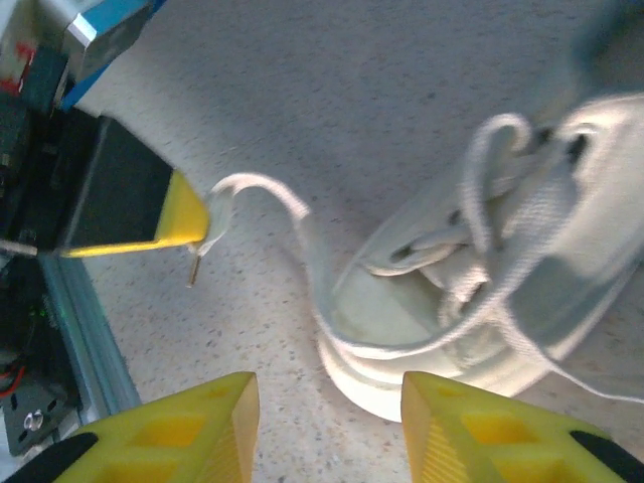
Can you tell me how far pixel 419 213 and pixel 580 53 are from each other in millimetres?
86

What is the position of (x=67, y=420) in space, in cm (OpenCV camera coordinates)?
(-20.3, 13.9, 31.0)

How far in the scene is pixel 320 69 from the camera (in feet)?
1.05

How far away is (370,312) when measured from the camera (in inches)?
6.96

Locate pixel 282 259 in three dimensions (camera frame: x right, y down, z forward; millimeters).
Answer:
(-28, 9, 271)

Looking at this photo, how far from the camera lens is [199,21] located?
427mm

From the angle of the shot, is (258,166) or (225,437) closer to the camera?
(225,437)

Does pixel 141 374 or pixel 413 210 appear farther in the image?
pixel 141 374

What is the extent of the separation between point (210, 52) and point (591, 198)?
377mm

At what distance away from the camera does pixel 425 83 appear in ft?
0.89

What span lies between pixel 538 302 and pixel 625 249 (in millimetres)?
40

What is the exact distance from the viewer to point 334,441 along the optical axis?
21.5 centimetres

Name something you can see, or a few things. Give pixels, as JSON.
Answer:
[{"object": "lace", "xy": [277, 192]}]

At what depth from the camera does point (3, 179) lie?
138 mm

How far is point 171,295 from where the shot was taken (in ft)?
1.00

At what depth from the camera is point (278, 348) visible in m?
0.25

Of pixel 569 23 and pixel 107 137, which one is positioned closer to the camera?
pixel 107 137

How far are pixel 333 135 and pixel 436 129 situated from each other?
0.245 ft
